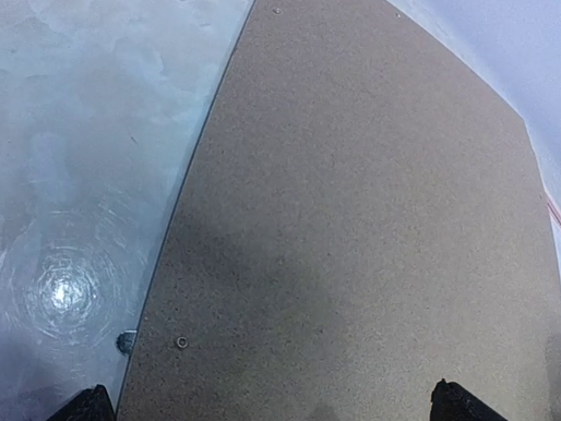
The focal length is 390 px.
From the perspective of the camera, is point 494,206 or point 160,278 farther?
point 494,206

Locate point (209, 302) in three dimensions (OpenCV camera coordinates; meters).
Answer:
(-0.023, 0.030, 0.121)

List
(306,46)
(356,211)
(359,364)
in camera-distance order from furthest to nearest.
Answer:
(306,46) > (356,211) > (359,364)

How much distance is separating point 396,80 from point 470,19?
29.1cm

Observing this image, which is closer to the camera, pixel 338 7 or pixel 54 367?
pixel 54 367

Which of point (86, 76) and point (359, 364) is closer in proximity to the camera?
point (86, 76)

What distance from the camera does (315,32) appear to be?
0.214 meters

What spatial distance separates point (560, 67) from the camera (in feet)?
1.431

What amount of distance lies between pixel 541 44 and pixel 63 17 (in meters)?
0.558

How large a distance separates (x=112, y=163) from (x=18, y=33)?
6.7 centimetres

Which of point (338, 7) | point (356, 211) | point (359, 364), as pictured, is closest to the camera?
point (359, 364)

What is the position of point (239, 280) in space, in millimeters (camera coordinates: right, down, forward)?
(-14, 24, 130)

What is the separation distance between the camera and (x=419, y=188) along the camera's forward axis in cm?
20.8

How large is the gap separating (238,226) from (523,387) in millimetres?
236

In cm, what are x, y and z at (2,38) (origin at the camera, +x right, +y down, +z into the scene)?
(-10.1, -6.5, 10.6)

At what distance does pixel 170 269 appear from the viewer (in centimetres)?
11.9

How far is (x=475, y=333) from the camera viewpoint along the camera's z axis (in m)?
0.196

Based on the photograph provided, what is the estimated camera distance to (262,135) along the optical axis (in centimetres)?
15.9

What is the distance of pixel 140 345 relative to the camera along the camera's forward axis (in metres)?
0.105

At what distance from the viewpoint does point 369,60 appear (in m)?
0.235

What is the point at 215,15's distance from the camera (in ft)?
0.568

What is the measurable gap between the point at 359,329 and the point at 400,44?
227mm

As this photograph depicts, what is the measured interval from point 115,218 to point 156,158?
2.7cm
